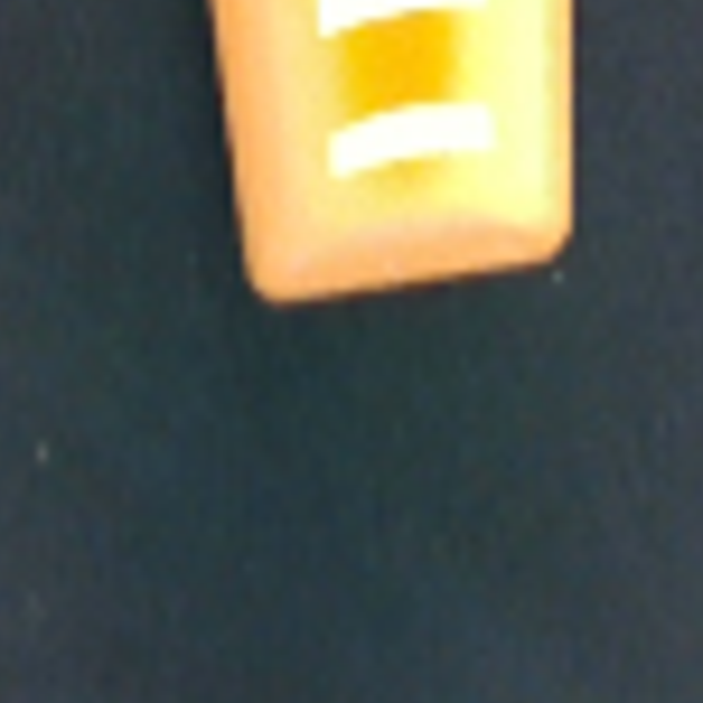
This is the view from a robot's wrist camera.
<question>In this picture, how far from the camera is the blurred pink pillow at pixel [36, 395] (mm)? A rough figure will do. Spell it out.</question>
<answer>Blurred pink pillow not visible.</answer>
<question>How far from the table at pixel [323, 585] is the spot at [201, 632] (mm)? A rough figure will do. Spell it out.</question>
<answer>Twenty-six millimetres.</answer>
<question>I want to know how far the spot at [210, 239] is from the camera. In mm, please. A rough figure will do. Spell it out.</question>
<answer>One hundred ninety-four millimetres.</answer>
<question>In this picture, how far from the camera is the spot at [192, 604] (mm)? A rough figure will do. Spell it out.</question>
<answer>Two hundred twenty-six millimetres.</answer>
